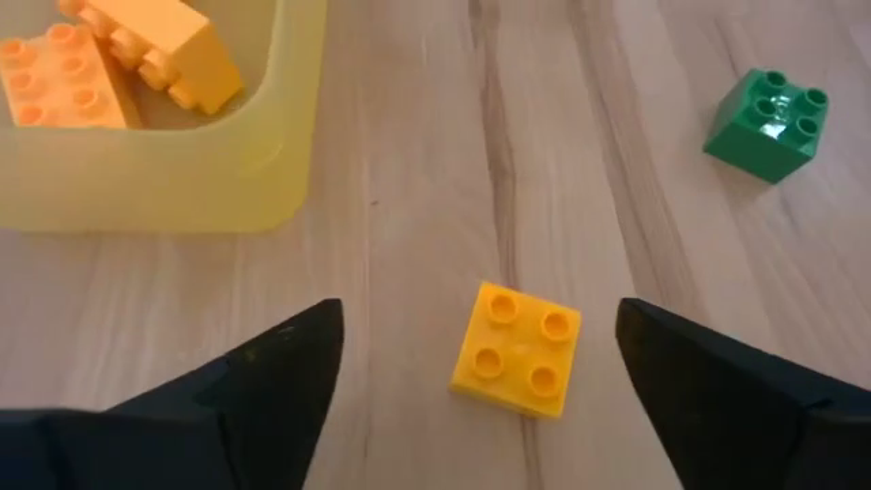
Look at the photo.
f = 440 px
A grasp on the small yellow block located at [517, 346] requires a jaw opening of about 1.3 inches.
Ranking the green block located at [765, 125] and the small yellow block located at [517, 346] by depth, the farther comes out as the green block.
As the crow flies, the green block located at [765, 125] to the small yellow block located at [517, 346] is 5.0 inches.
